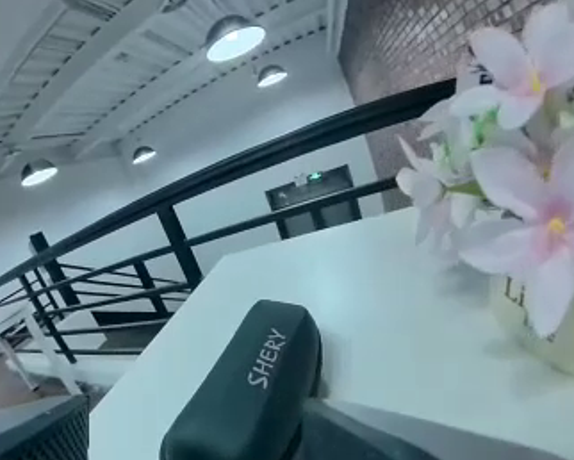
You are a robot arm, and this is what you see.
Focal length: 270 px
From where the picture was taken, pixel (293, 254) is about 0.48 m away.
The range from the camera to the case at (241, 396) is 0.13 m.
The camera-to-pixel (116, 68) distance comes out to 2.96 m.
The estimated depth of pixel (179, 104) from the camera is 5.46 m.
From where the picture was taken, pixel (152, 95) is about 4.01 m away.
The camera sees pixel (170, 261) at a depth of 5.39 m.
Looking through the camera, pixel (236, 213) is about 6.13 m away.
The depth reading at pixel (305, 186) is 5.95 m.
